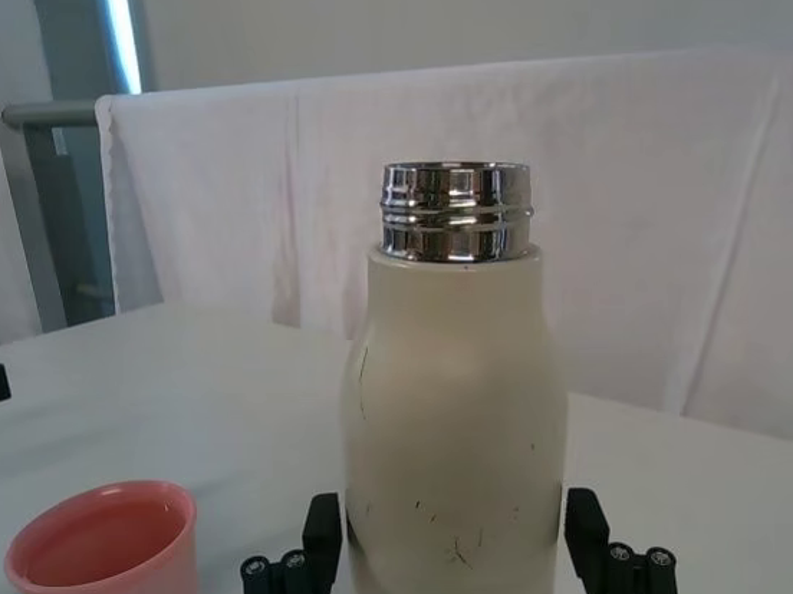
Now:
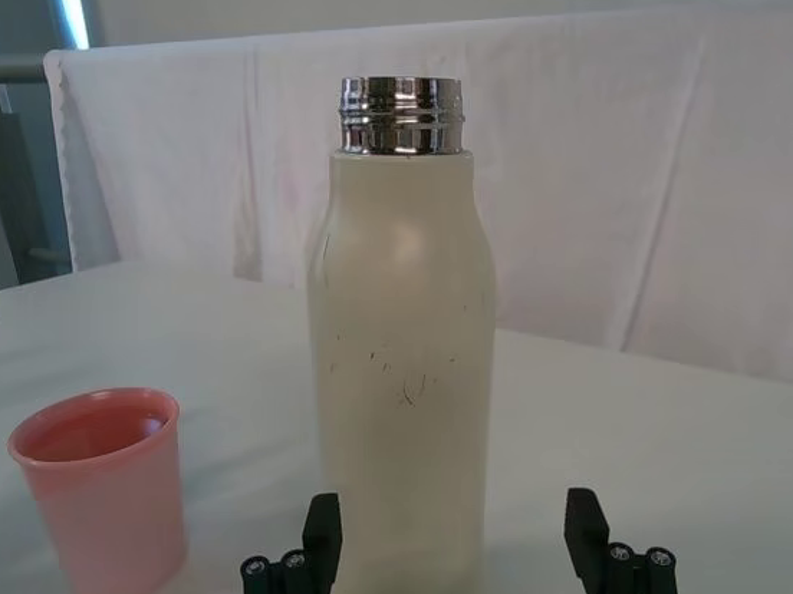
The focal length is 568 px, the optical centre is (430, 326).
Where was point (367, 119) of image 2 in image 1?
[414, 218]
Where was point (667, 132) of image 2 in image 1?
[736, 177]
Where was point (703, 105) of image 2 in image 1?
[777, 147]
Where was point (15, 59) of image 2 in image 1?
[69, 104]
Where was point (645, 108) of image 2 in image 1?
[711, 151]
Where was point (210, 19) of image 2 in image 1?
[256, 63]
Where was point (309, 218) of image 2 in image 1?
[348, 263]
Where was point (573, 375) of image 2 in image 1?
[633, 444]
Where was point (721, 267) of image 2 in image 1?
out of view
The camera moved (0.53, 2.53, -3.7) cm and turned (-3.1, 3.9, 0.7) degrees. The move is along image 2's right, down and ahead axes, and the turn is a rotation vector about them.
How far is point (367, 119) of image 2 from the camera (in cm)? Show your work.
Match in image 1: (414, 218)
Lens distortion: small
With the camera's turn undone = (414, 218) rotated by (3.1, -3.9, -0.7) degrees = (373, 186)
Disparity in y = 186 - 119 = 67 px
Pixels from centre = 186 - 326 = -140 px
Depth = (focal length × move down - pixels from centre × move ahead) / disparity = (568 × 2.53 - (-140) × (-3.7)) / 67 = (1437.04 - 518) / 67 = 919.04 / 67 = 13.7 cm
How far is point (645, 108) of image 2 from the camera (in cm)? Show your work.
Match in image 1: (711, 151)
Lens distortion: small
With the camera's turn undone = (711, 151) rotated by (3.1, -3.9, -0.7) degrees = (667, 120)
Disparity in x = 667 - 645 = 22 px
Pixels from centre = 667 - 430 = 237 px
Depth = (focal length × move right - pixels from centre × move ahead) / disparity = (568 × 0.53 - 237 × (-3.7)) / 22 = (301.04 - (-876.9)) / 22 = 1177.94 / 22 = 53.5 cm
